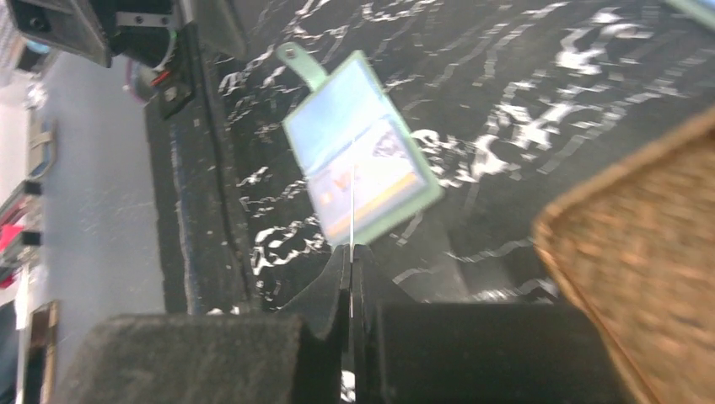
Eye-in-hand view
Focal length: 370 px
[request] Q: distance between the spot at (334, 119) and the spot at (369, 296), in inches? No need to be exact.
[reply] Around 10 in
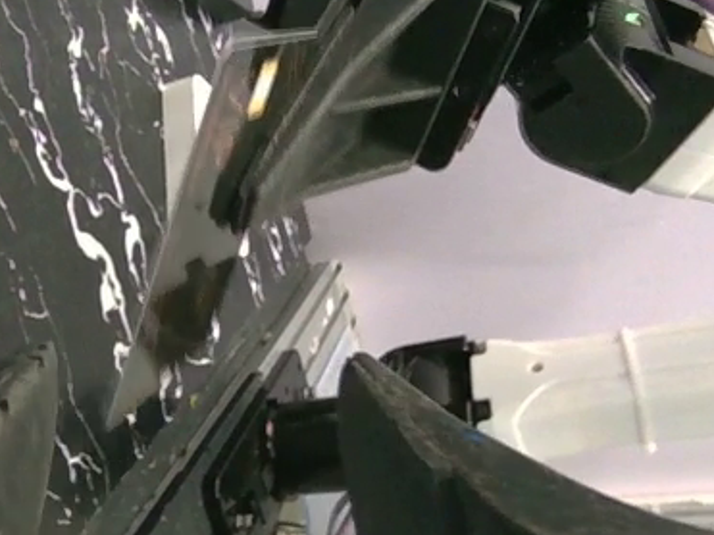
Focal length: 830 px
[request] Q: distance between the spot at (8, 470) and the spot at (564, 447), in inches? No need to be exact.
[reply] Around 17 in
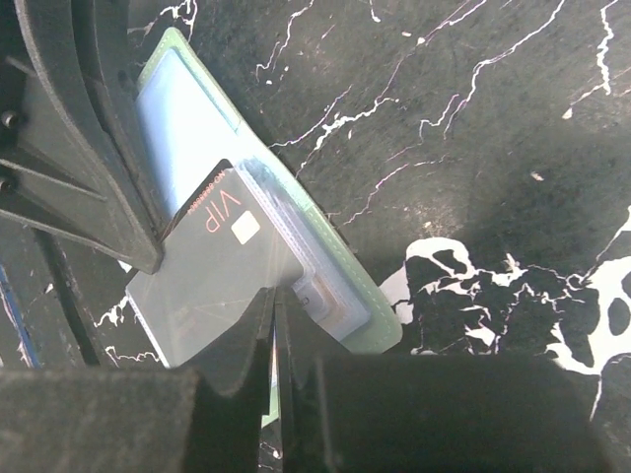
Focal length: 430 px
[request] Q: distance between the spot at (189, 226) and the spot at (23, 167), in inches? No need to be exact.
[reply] Around 3 in
